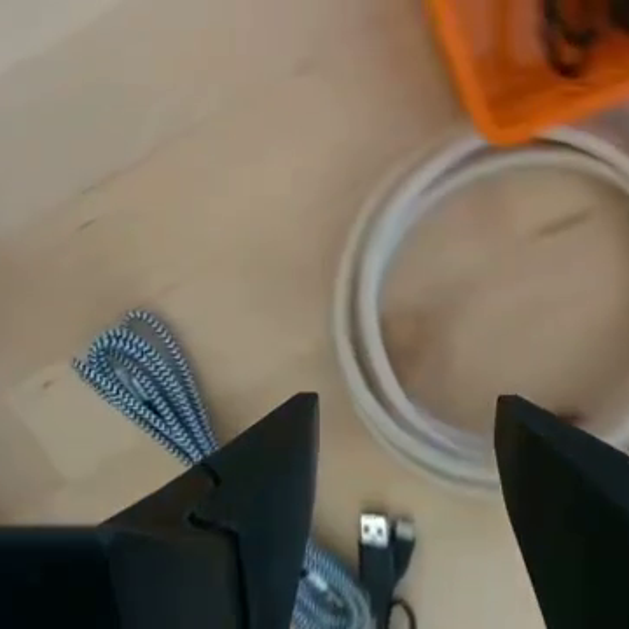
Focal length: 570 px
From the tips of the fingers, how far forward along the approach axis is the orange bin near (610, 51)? roughly 115 millimeters
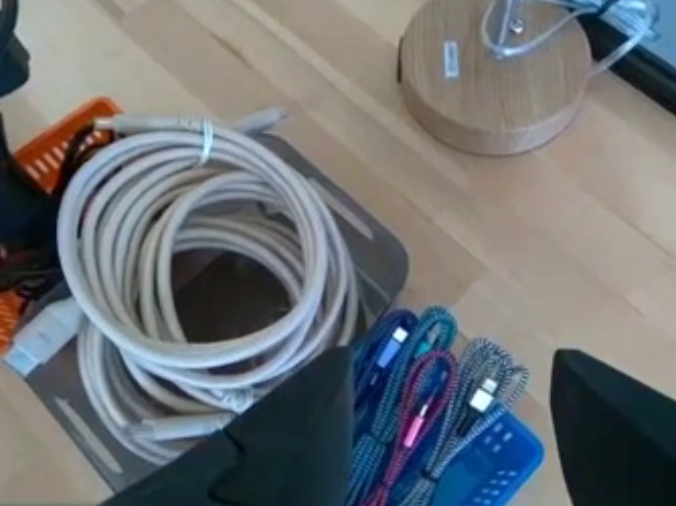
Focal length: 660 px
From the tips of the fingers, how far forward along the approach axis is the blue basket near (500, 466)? roughly 213 millimeters
